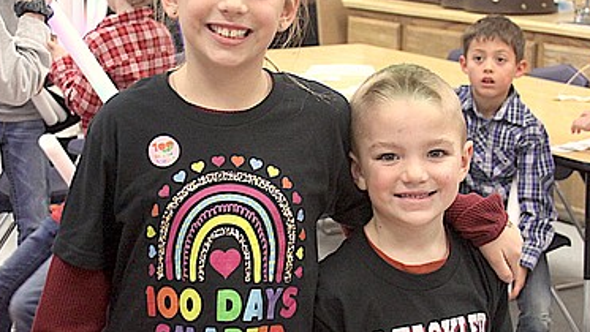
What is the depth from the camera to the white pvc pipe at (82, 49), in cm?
302.3
